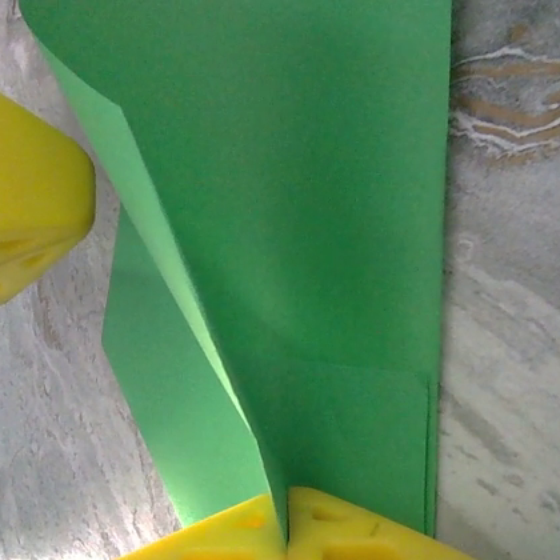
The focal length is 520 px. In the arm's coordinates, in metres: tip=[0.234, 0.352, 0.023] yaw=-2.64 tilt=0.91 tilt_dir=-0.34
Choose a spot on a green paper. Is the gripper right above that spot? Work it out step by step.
Green paper: pixel (284, 123)
Going straight down, the gripper lands at: (309, 512)
Gap right in the picture: about 0.007 m (measured in the arm's xy plane; from this camera angle, the point appears left of the landing spot)
Gap up in the picture: about 0.071 m
Picture right, in the arm's axes = (cos(yaw), sin(yaw)) = (cos(-2.64), sin(-2.64)) = (-0.877, -0.481)
Picture up, in the arm's axes = (-sin(yaw), cos(yaw)) = (0.481, -0.877)
Move = gap right * picture right + gap up * picture up = 0.007 * (-0.877, -0.481) + 0.071 * (0.481, -0.877) = (0.028, -0.066) m
New position = tip + move = (0.234, 0.352) + (0.028, -0.066) = (0.262, 0.286) m
Distance to move = sqrt(0.028^2 + (-0.066)^2) = 0.072 m
Lined up (within 0.02 m)? 0.072 >= 0.02, so no
